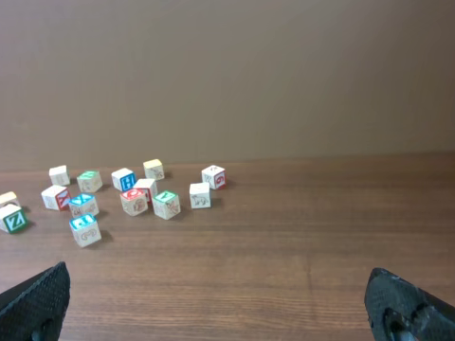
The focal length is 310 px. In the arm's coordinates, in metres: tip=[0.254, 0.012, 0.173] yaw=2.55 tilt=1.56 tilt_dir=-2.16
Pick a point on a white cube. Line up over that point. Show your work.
White cube: at (84, 226)
Going straight down, the gripper lands: below the image
Gap right in the image ≈ -0.191 m
Gap up in the image ≈ 0.267 m
Image right, in the arm's axes = (cos(yaw), sin(yaw)) = (cos(2.55), sin(2.55)) = (-0.830, 0.558)
Image up, in the arm's axes = (-sin(yaw), cos(yaw)) = (-0.558, -0.830)
Move = gap right × image right + gap up × image up = -0.191 × (-0.830, 0.558) + 0.267 × (-0.558, -0.830) = (0.010, -0.328) m
Target = tip + move = (0.254, 0.012) + (0.010, -0.328) = (0.264, -0.316) m
Length of the move = √(0.010² + (-0.328)²) = 0.328 m
Already lined up (within 0.02 m)? 0.328 ≥ 0.02, so no
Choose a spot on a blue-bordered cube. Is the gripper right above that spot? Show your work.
Blue-bordered cube: at (82, 203)
Going straight down, the gripper lands: below the image
Gap right in the image ≈ -0.218 m
Gap up in the image ≈ 0.327 m
Image right, in the arm's axes = (cos(yaw), sin(yaw)) = (cos(2.55), sin(2.55)) = (-0.830, 0.558)
Image up, in the arm's axes = (-sin(yaw), cos(yaw)) = (-0.558, -0.830)
Move = gap right × image right + gap up × image up = -0.218 × (-0.830, 0.558) + 0.327 × (-0.558, -0.830) = (-0.002, -0.393) m
Target = tip + move = (0.254, 0.012) + (-0.002, -0.393) = (0.252, -0.381) m
Length of the move = √((-0.002)² + (-0.393)²) = 0.393 m
Lined up (within 0.02 m)? 0.393 ≥ 0.02, so no
